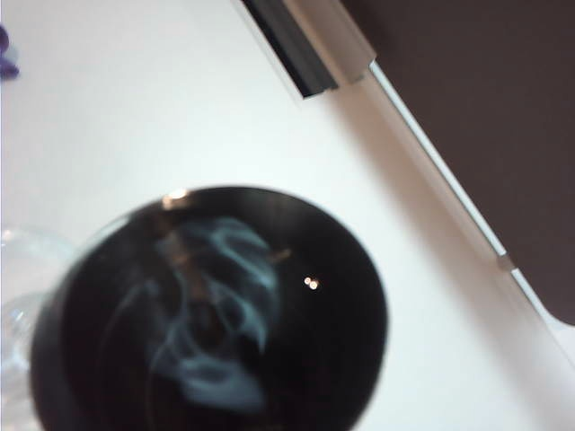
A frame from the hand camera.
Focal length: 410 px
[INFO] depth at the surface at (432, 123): 549mm
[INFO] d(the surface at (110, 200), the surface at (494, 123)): 430mm
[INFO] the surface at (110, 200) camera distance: 380mm
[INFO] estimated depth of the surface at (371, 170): 533mm
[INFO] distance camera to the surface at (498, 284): 543mm
